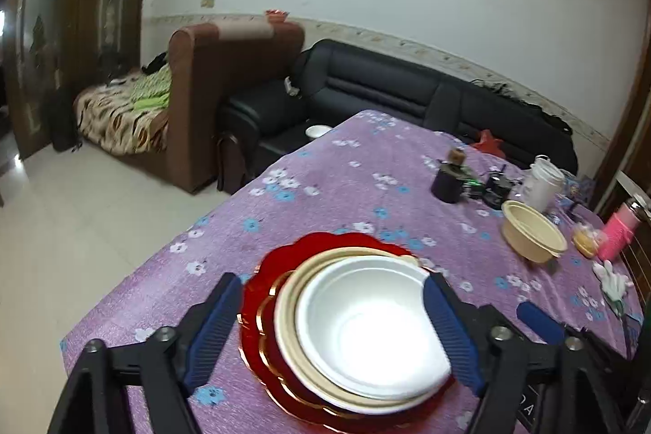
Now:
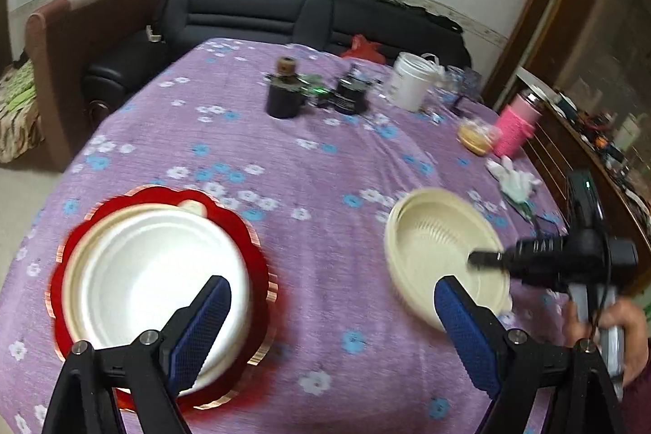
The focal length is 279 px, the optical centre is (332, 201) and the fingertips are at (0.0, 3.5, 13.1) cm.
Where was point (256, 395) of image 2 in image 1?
[424, 427]
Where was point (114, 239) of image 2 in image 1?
[336, 270]
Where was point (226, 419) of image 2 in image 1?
out of view
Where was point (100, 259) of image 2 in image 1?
[321, 285]
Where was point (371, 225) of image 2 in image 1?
[513, 304]
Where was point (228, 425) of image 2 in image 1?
out of view
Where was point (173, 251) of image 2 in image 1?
[387, 295]
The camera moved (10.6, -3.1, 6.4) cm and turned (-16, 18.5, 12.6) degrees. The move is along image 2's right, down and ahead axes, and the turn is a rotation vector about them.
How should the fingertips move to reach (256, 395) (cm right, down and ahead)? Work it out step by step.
Same point in image 1: (424, 427)
Lens distortion: too large to triangulate
Estimated depth: about 17.6 cm
Right of the camera: about -6.1 cm
Down from the camera: about 15.5 cm
Offset = (right, down, depth) - fingertips = (-6.1, 15.5, 17.6) - (0.0, 3.5, 13.1) = (-6.1, 12.0, 4.5) cm
Would closing now pinch that exact spot? no
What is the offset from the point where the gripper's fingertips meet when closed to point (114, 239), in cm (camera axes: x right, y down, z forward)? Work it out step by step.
Same point in image 1: (336, 270)
Lens distortion: too large to triangulate
Estimated depth: about 16.8 cm
Right of the camera: about -17.3 cm
Down from the camera: about 3.1 cm
Offset = (right, down, depth) - fingertips = (-17.3, 3.1, 16.8) - (0.0, 3.5, 13.1) = (-17.3, -0.4, 3.7) cm
Would closing now pinch that exact spot? no
